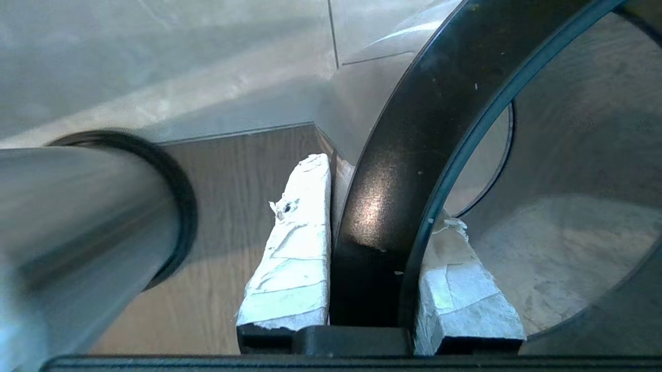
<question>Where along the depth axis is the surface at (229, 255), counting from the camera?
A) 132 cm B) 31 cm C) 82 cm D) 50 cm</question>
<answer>D</answer>
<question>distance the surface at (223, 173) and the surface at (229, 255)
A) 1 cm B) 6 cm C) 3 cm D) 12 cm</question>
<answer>D</answer>
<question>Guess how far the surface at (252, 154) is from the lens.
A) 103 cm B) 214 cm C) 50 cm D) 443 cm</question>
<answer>C</answer>
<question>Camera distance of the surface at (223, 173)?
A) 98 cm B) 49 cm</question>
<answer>B</answer>
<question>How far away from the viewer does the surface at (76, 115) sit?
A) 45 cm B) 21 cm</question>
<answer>A</answer>
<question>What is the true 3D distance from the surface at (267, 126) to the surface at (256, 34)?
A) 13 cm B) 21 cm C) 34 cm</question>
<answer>A</answer>
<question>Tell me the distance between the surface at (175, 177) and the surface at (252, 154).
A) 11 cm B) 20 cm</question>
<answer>A</answer>
